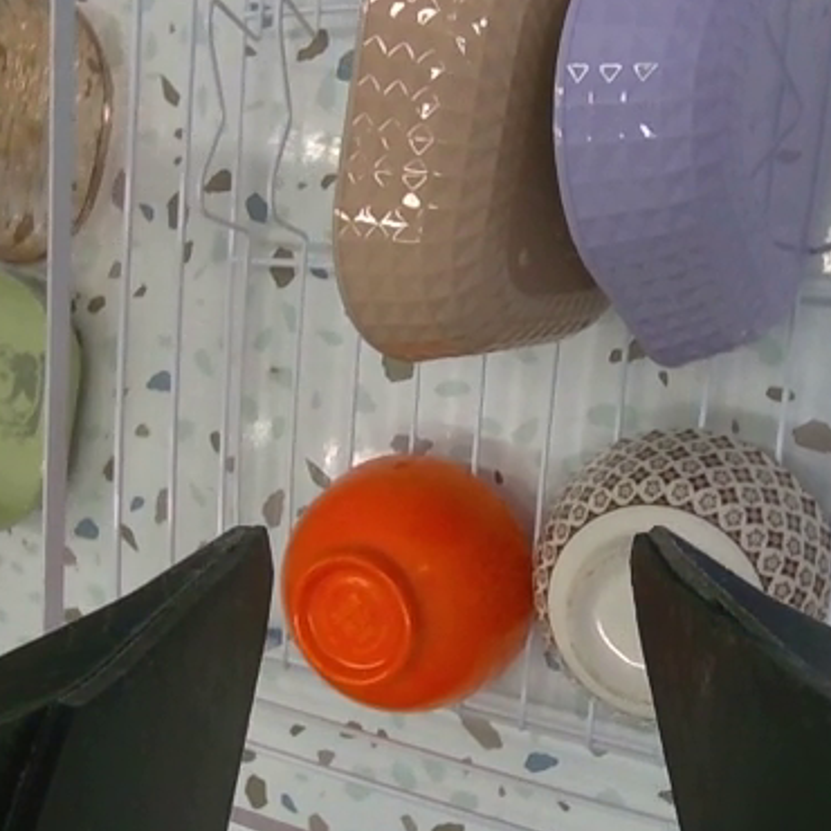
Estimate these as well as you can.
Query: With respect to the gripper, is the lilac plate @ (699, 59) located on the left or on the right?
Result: right
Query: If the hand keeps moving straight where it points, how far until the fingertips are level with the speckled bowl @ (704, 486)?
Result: Approx. 9.7 cm.
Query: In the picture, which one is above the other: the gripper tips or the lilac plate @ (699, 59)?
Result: The lilac plate @ (699, 59) appears above the gripper tips in the picture.
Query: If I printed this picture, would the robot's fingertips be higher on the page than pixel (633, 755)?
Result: Yes.
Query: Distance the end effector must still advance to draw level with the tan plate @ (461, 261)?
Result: Estimated 9.9 cm.
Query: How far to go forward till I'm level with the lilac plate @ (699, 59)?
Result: About 11.2 cm, forward only.
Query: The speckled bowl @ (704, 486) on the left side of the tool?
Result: No.
